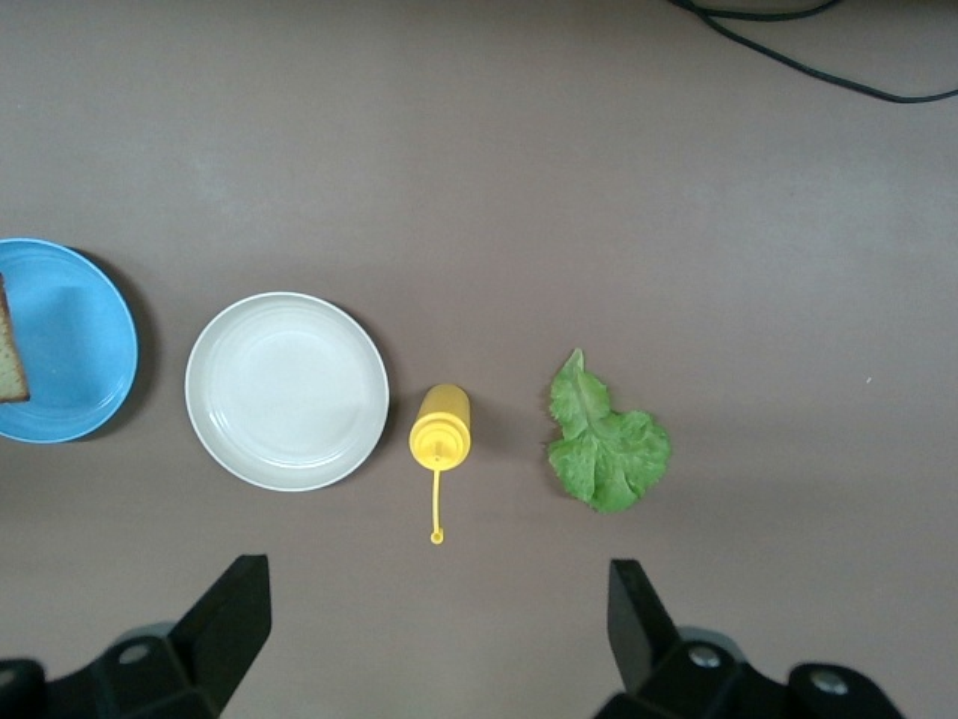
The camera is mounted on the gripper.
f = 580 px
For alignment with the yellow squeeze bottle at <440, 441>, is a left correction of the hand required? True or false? True.
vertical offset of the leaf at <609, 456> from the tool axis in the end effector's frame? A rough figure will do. Down by 0.08m.
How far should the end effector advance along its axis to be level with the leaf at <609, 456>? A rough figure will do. ~0.42m.
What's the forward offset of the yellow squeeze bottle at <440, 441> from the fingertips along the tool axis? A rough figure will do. ~0.28m.
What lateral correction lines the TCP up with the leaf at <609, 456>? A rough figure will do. Right by 0.14m.
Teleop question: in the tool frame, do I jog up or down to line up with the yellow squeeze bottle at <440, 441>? Down.
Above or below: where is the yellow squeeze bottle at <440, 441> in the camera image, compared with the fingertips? Above.
